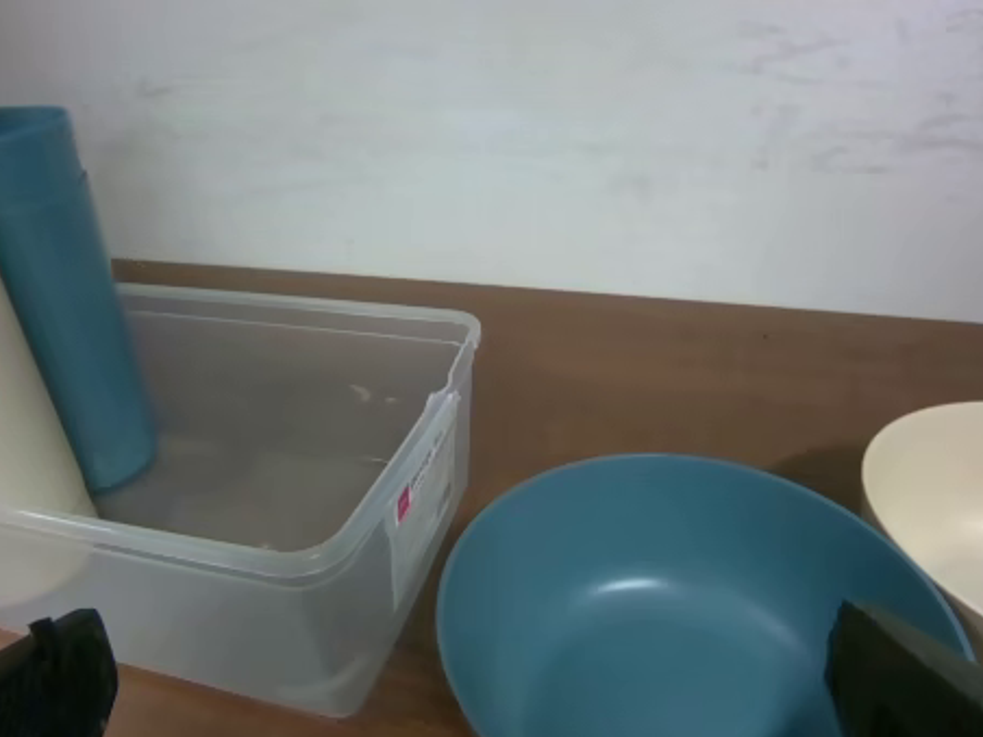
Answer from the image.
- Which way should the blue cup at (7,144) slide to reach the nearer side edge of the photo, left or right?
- Left
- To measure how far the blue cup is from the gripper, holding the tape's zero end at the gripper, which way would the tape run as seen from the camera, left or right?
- Left
